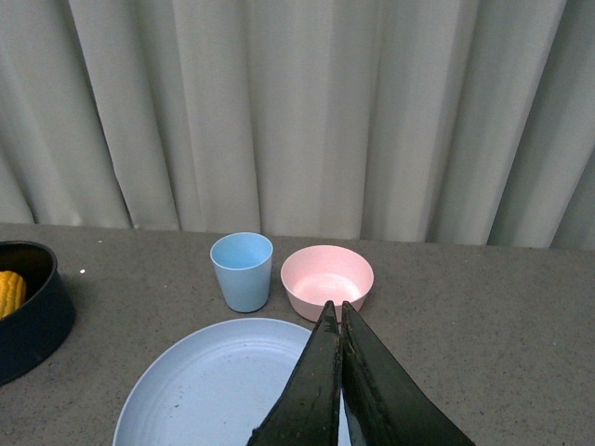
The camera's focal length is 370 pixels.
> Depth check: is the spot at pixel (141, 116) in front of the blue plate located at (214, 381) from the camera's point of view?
no
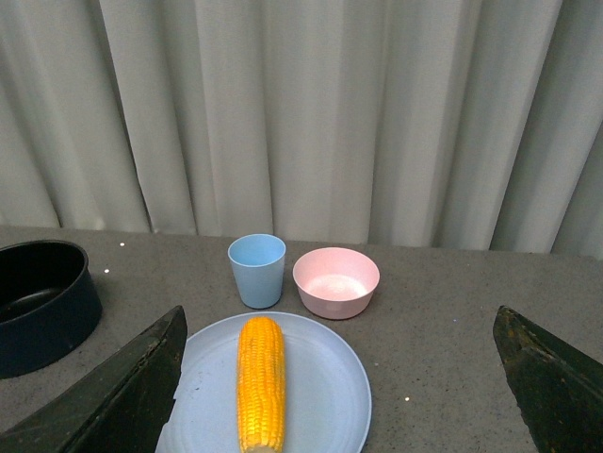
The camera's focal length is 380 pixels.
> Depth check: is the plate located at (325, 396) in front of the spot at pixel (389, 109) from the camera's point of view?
yes
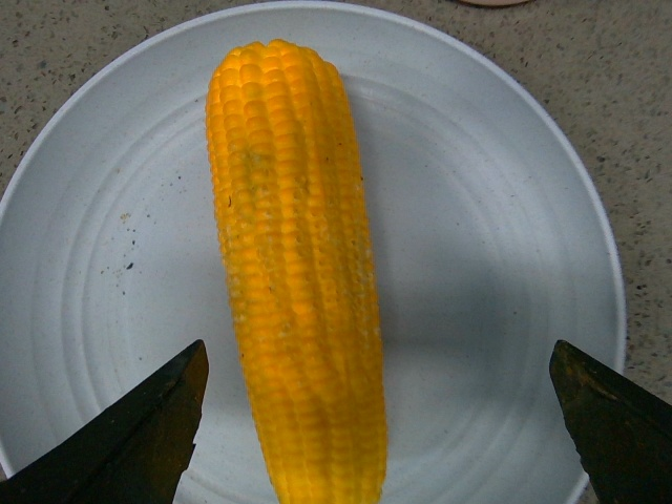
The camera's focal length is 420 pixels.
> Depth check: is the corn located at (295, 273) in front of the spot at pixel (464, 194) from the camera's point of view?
yes
